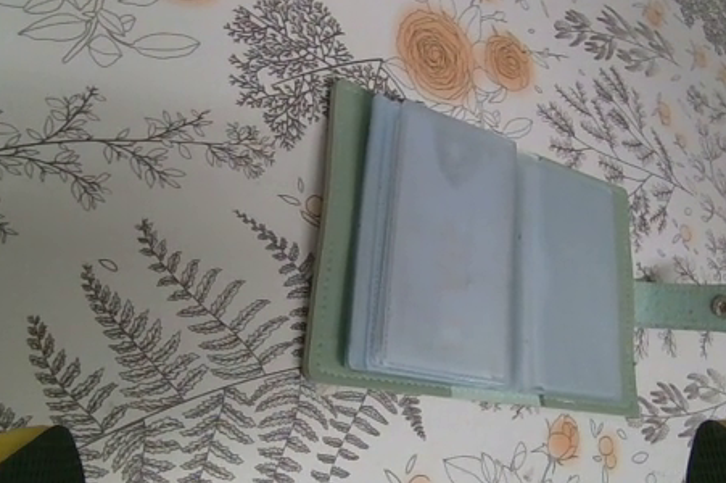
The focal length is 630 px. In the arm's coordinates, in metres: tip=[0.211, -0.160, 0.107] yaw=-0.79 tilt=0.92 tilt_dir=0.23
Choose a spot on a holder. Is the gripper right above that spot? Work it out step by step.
Holder: pixel (470, 261)
Where the gripper would land: (184, 439)
Gap right in the image ≈ 0.097 m
Gap up in the image ≈ 0.058 m
Image right, in the arm's axes = (cos(yaw), sin(yaw)) = (cos(-0.79), sin(-0.79)) = (0.704, -0.710)
Image up, in the arm's axes = (-sin(yaw), cos(yaw)) = (0.710, 0.704)
Move = gap right * image right + gap up * image up = 0.097 * (0.704, -0.710) + 0.058 * (0.710, 0.704) = (0.109, -0.028) m
Target = tip + move = (0.211, -0.160) + (0.109, -0.028) = (0.320, -0.188) m
Distance to move = sqrt(0.109^2 + (-0.028)^2) = 0.113 m
Lined up (within 0.02 m)? 0.113 >= 0.02, so no
